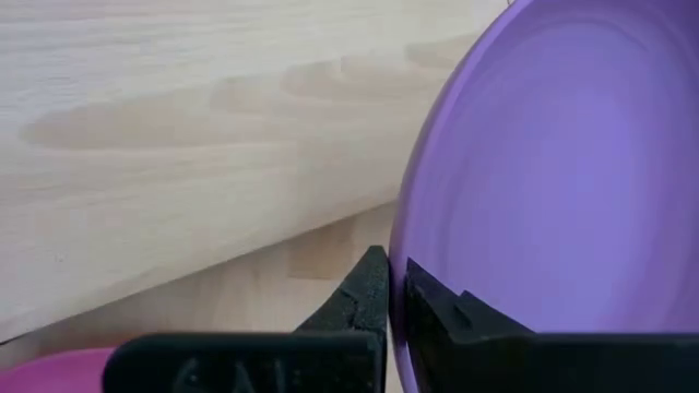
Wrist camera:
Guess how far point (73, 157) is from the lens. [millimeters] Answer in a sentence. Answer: Looking through the camera, point (73, 157) is about 177 mm away.
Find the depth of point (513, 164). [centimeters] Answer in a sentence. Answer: From where the picture was taken, point (513, 164) is about 13.1 cm away.
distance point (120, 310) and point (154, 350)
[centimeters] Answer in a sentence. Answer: The real-world distance between point (120, 310) and point (154, 350) is approximately 22.0 cm.
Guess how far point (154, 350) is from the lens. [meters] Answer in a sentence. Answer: Measured from the camera, point (154, 350) is 0.036 m away.
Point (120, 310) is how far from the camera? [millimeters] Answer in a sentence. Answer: Point (120, 310) has a depth from the camera of 214 mm.
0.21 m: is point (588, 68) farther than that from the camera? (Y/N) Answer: N.
